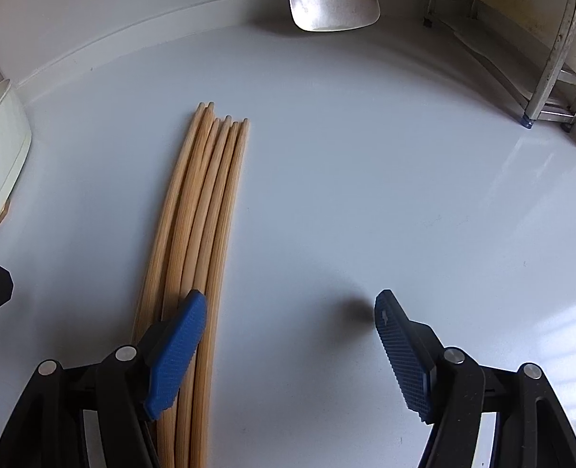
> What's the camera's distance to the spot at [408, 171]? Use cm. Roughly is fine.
around 16 cm
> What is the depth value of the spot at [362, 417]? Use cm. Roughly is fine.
around 10 cm
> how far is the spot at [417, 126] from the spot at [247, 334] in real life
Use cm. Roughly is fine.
around 17 cm
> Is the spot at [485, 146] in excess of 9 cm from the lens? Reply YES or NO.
YES
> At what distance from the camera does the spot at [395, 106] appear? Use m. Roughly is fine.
around 0.19 m
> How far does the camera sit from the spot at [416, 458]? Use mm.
around 88 mm
